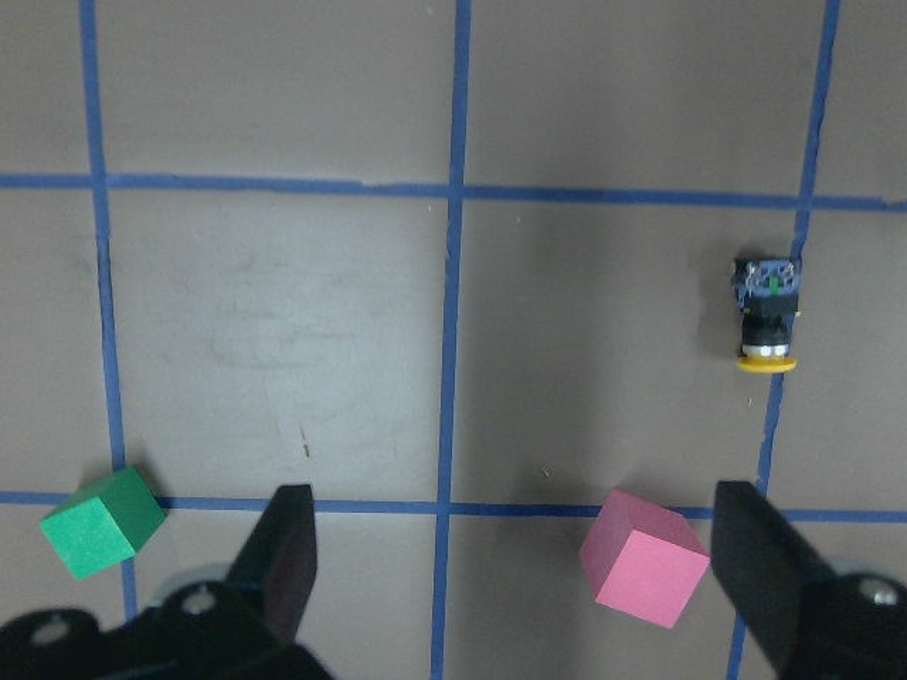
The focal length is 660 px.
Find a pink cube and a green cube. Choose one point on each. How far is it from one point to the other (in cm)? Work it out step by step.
Pink cube: at (644, 558), depth ~ 44.2 cm
Green cube: at (102, 524), depth ~ 43.8 cm
Offset in the image plane ~ 36.0 cm
Depth offset = 44.2 - 43.8 = 0.4 cm
Distance = sqrt(offset in the image plane**2 + depth offset**2) = sqrt(36.0**2 + 0.4**2) = 36.0 cm
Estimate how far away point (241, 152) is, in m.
0.436
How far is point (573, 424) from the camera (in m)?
0.485
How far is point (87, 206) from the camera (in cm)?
44.2
